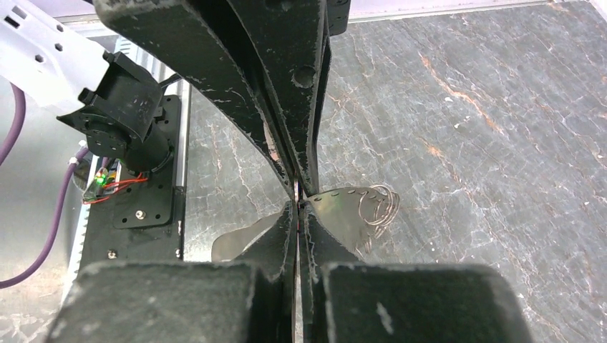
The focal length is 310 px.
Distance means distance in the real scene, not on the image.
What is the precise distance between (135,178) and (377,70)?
1.245ft

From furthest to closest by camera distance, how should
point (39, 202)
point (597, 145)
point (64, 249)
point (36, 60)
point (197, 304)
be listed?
point (597, 145)
point (39, 202)
point (64, 249)
point (36, 60)
point (197, 304)

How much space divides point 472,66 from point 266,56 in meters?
0.502

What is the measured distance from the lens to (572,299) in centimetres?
33.2

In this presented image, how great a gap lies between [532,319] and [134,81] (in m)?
0.478

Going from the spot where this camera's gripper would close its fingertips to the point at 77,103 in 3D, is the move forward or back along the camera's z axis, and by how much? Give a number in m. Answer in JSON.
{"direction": "forward", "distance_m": 0.121}

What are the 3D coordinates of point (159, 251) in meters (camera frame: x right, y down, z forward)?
(-0.166, 0.093, 0.361)

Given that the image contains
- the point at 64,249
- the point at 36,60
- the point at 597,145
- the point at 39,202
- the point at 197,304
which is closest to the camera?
the point at 197,304

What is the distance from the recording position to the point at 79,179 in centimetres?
40.5

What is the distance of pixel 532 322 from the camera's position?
0.323 metres

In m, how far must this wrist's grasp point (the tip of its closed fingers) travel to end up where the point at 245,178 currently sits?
0.264

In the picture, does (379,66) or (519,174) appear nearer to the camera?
(519,174)

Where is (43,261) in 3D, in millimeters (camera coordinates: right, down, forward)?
(-284, 97, 336)

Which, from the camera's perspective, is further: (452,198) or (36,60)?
(452,198)

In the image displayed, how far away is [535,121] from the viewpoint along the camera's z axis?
0.435m

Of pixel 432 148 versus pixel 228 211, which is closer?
pixel 228 211

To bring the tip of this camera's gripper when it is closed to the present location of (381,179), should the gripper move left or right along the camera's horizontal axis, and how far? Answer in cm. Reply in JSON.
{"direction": "right", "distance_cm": 10.4}

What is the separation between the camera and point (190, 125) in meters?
0.443

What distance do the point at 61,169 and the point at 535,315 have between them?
600mm

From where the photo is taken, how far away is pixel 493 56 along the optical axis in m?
0.492

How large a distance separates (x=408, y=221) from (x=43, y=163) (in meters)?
0.487

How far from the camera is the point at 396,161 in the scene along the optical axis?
1.345ft

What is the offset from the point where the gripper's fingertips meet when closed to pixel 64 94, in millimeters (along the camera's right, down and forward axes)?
(-202, -84, 114)

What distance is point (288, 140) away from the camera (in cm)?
12.6

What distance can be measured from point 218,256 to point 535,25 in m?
0.625

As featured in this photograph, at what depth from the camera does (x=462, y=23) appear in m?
0.526

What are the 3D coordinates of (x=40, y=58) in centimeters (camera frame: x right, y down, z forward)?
(-21.1, -9.3, 24.8)
